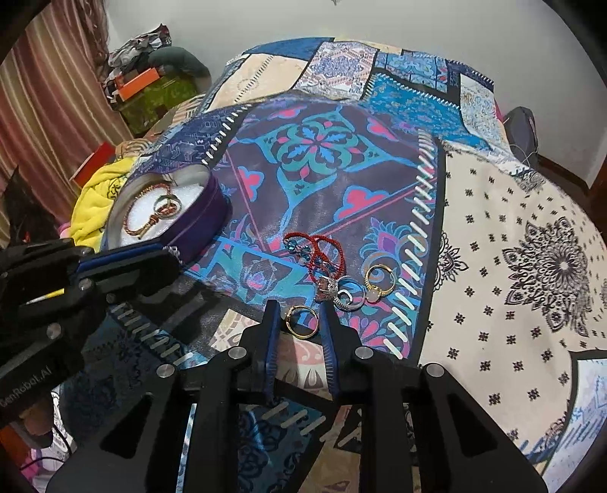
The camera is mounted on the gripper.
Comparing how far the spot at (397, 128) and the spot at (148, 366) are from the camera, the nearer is the spot at (148, 366).
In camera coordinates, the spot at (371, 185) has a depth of 15.8 centimetres.
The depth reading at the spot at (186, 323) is 12.8 centimetres.
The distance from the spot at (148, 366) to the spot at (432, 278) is 18.6 centimetres.
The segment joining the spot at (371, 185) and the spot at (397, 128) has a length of 8.6 centimetres.
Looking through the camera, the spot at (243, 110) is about 23.3 centimetres away.
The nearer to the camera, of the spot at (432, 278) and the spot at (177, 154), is the spot at (432, 278).
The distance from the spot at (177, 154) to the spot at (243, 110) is 9.2 centimetres.
